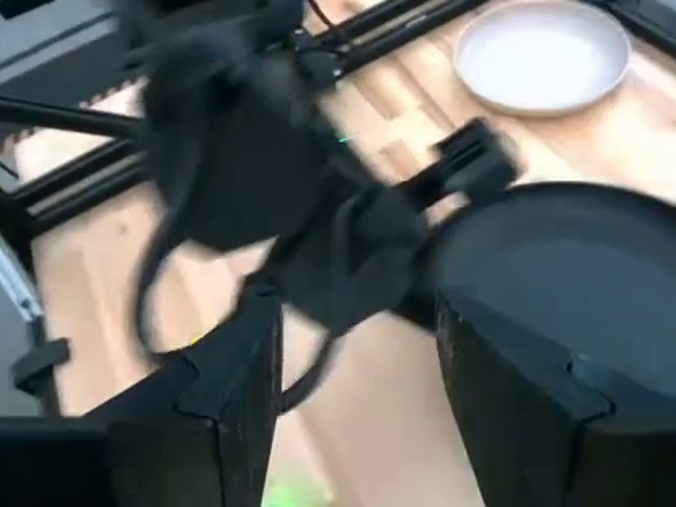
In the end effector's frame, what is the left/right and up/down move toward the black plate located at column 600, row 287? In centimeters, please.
16.2 cm right; 10.0 cm down

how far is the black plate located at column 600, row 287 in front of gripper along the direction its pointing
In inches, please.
7.6 in

